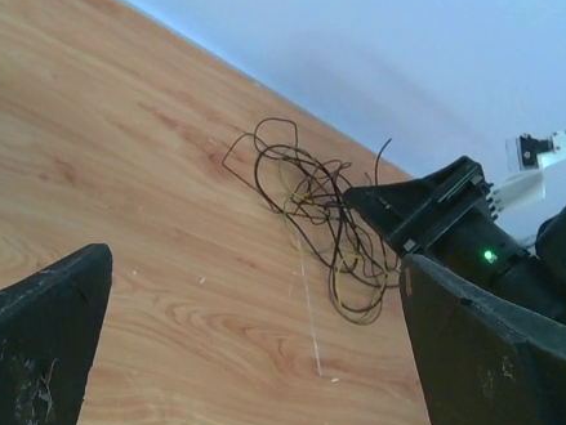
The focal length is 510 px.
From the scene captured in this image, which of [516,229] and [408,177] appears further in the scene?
[516,229]

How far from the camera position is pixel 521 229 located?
38.91 inches

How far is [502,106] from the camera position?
0.72 meters

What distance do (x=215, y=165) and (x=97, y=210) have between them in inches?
5.92

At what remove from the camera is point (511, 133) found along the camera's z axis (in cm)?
76.8

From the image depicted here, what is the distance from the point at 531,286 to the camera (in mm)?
396

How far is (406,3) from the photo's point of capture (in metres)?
0.58

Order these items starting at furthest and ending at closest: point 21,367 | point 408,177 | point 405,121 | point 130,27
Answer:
point 408,177 > point 405,121 > point 130,27 > point 21,367

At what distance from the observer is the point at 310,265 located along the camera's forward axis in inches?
21.36

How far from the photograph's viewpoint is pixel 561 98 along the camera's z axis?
28.01 inches

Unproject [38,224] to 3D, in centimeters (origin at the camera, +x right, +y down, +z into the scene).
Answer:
(-18.1, 0.9, 36.2)

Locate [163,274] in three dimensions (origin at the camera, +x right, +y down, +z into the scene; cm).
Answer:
(-10.0, 5.2, 41.5)

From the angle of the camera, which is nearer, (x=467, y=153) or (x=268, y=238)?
(x=268, y=238)

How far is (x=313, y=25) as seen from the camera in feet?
1.99

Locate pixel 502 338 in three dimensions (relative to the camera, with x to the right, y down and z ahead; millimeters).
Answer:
(38, 22, 90)

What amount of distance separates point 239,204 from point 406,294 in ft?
1.24

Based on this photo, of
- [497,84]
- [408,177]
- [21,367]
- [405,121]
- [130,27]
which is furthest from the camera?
[408,177]

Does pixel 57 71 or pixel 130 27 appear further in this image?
pixel 130 27

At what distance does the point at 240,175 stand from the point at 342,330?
0.19 metres

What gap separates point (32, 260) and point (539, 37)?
24.43 inches

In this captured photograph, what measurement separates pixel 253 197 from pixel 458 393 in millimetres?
432

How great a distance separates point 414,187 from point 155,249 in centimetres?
23.6

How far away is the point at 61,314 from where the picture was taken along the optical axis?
0.11 meters
